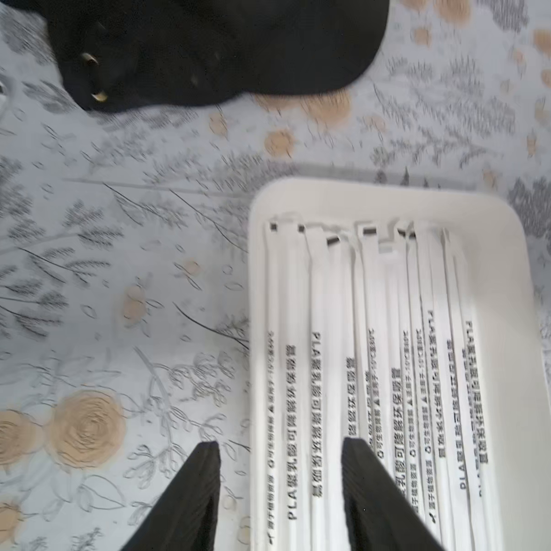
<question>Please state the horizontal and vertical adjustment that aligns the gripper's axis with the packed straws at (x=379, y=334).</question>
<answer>Right: 6.9 cm, down: 3.7 cm</answer>
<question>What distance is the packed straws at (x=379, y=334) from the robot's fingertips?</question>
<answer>Around 13.2 cm</answer>
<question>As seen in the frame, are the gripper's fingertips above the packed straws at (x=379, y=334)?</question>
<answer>No</answer>
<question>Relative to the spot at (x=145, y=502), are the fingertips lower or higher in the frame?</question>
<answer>Higher</answer>
